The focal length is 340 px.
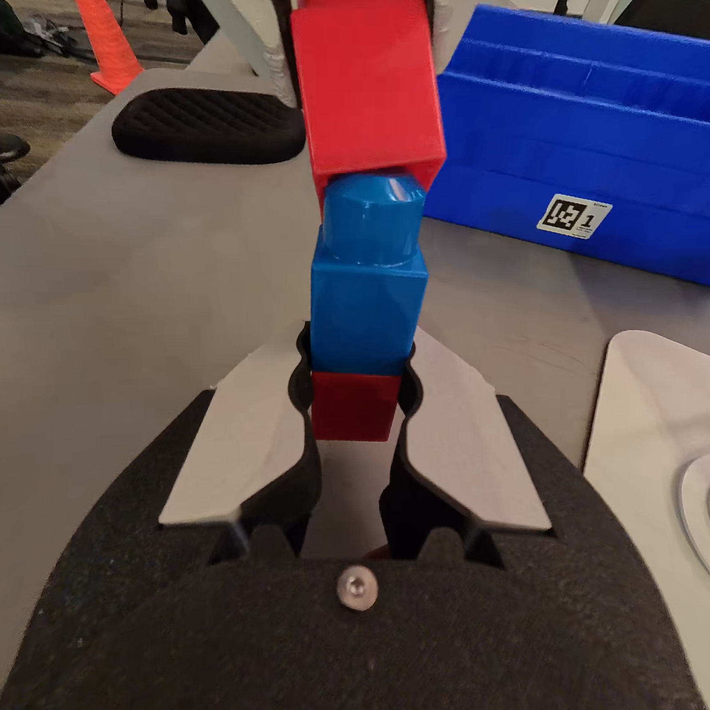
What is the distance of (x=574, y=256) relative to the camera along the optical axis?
28.1 cm

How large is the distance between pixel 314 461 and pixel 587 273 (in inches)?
11.37

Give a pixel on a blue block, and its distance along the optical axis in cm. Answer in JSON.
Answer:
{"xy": [366, 303], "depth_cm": 9.5}

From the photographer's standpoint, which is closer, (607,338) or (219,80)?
(607,338)

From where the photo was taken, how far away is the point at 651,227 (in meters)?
0.244

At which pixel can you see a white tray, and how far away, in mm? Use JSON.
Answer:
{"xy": [669, 433], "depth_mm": 190}

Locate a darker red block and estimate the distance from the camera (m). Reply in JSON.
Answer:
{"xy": [353, 405], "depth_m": 0.122}

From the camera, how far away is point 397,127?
77 millimetres

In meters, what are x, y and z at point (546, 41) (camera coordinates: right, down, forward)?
(0.187, -0.307, 0.330)

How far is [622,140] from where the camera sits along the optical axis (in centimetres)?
20.7

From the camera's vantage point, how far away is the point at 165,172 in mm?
309

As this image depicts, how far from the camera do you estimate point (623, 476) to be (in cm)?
17.4

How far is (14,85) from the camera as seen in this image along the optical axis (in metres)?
2.005

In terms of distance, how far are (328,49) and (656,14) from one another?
136.4cm

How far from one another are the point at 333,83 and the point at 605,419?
21.2 centimetres

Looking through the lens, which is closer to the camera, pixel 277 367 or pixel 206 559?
pixel 206 559

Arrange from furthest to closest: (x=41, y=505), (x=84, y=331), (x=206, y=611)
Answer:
(x=84, y=331)
(x=41, y=505)
(x=206, y=611)

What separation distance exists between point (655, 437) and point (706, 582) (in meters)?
0.068

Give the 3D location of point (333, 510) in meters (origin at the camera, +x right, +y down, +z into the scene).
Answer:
(-0.011, 0.074, 0.158)

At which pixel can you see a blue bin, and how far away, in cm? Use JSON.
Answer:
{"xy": [604, 139], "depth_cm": 20.9}

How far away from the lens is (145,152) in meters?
0.317
